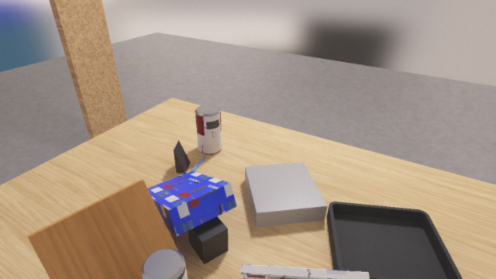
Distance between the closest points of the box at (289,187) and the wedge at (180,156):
5.8 inches
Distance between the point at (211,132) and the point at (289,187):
10.0 inches
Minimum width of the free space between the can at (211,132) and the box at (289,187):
5.2 inches
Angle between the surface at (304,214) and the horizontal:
90°
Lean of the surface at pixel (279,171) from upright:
90°
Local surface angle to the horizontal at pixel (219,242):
90°
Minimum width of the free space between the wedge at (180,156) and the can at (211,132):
1.8 inches
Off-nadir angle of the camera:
59°
